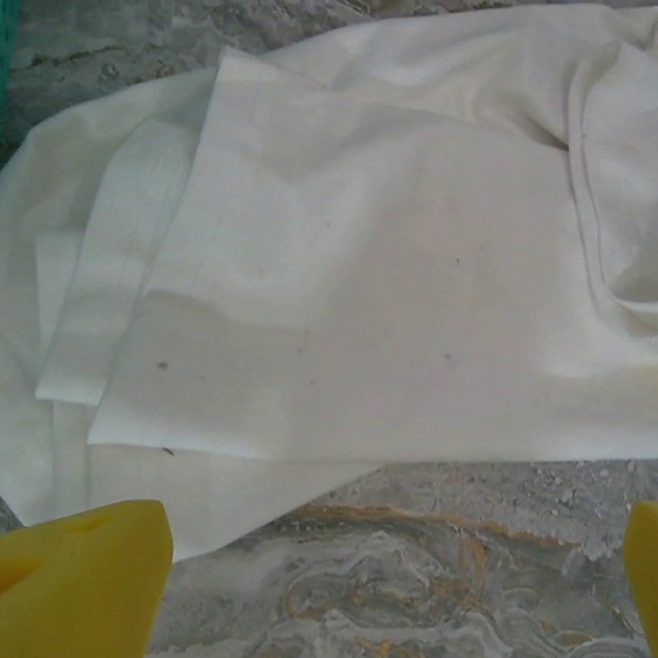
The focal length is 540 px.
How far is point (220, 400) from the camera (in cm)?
19.7
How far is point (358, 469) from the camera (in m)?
0.21
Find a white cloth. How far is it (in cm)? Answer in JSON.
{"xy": [442, 239], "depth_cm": 24.2}
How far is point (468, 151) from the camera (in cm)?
25.9
